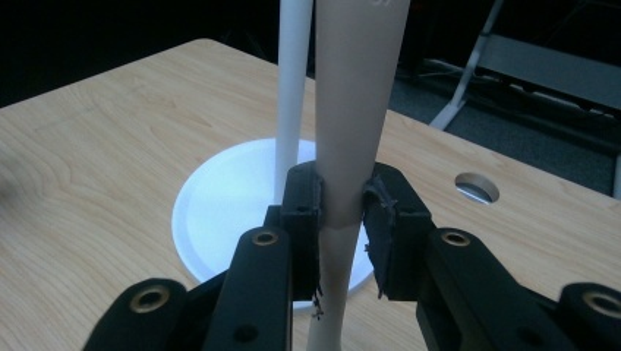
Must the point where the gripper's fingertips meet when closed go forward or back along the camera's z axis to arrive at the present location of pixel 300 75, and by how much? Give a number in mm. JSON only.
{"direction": "forward", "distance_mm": 109}

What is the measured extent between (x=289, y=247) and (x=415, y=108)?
5.634ft

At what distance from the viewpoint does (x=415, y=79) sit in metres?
1.879

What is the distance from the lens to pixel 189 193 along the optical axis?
0.315 meters

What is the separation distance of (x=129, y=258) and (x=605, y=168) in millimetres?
1826

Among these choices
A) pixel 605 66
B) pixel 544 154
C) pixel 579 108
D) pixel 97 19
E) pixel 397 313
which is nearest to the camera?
pixel 397 313

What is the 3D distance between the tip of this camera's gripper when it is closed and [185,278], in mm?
203

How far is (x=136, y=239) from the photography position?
0.287 m

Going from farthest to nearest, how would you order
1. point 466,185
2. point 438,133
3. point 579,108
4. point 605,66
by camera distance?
point 579,108, point 605,66, point 438,133, point 466,185

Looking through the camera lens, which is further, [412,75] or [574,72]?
[412,75]

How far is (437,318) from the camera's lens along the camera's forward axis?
0.071 metres

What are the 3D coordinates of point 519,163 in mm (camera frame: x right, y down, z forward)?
(269, -16, 406)

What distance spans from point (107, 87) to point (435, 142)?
48.0cm

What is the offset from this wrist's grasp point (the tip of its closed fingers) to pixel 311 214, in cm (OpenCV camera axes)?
(-0.9, 0.3, -3.7)

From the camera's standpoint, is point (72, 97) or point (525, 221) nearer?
point (525, 221)

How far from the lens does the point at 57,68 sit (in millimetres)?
1086

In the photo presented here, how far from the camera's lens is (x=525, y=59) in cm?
135.2

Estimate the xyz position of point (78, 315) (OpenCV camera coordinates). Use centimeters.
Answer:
(-17.4, 10.5, 23.7)

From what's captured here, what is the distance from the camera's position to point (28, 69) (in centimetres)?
102.7

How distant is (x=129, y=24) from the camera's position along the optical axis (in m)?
1.189

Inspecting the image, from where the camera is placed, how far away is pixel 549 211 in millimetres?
349

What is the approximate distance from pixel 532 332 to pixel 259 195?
286 mm

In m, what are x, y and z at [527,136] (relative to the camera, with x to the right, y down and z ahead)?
(1.052, -0.186, 1.525)

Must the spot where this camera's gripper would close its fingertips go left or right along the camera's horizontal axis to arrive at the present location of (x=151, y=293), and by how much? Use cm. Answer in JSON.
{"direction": "left", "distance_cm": 3.8}

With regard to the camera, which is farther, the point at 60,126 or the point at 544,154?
the point at 544,154

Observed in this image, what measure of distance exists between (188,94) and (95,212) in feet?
0.752

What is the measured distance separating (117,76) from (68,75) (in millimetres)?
865
